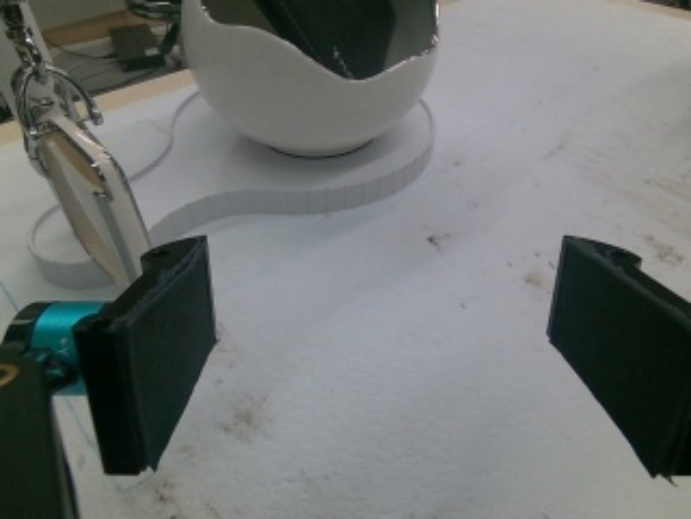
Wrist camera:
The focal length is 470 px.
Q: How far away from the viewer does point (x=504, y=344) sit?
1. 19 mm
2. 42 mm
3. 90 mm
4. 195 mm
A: 4
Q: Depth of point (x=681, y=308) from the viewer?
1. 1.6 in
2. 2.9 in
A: 2
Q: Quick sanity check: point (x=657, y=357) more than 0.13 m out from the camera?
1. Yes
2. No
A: 2
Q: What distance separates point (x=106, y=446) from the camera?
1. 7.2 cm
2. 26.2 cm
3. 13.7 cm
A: 1
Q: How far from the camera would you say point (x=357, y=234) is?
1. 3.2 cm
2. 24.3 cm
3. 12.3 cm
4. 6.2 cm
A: 2
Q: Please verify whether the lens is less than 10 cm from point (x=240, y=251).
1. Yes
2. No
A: 2
